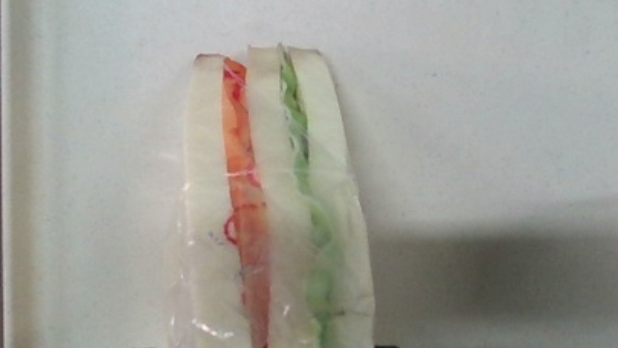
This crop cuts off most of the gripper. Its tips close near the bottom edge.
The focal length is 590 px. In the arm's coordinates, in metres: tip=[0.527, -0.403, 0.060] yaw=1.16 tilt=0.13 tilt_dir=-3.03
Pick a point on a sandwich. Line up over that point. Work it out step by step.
Sandwich: pixel (267, 269)
Going straight down, the gripper lands at: (258, 344)
Gap right in the picture ≈ 0.006 m
Gap up in the picture ≈ 0.027 m
Picture right, in the arm's axes = (cos(yaw), sin(yaw)) = (cos(1.16), sin(1.16)) = (0.399, 0.917)
Picture up, in the arm's axes = (-sin(yaw), cos(yaw)) = (-0.917, 0.399)
Move = gap right · picture right + gap up · picture up = 0.006 · (0.399, 0.917) + 0.027 · (-0.917, 0.399) = (-0.022, 0.016) m
Goal = tip + move = (0.527, -0.403) + (-0.022, 0.016) = (0.505, -0.387) m
Length of the move = √((-0.022)² + 0.016²) = 0.027 m
Lined up before the move (within 0.02 m)? 0.027 ≥ 0.02, so no
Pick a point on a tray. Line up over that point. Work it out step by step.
Tray: pixel (496, 11)
Going straight down, the gripper lands at: (258, 344)
Gap right in the picture ≈ 0.080 m
Gap up in the picture ≈ 0.100 m
Picture right, in the arm's axes = (cos(yaw), sin(yaw)) = (cos(1.16), sin(1.16)) = (0.399, 0.917)
Picture up, in the arm's axes = (-sin(yaw), cos(yaw)) = (-0.917, 0.399)
Move = gap right · picture right + gap up · picture up = 0.080 · (0.399, 0.917) + 0.100 · (-0.917, 0.399) = (-0.060, 0.113) m
Goal = tip + move = (0.527, -0.403) + (-0.060, 0.113) = (0.467, -0.290) m
Length of the move = √((-0.060)² + 0.113²) = 0.128 m
Lined up before the move (within 0.02 m)? 0.128 ≥ 0.02, so no
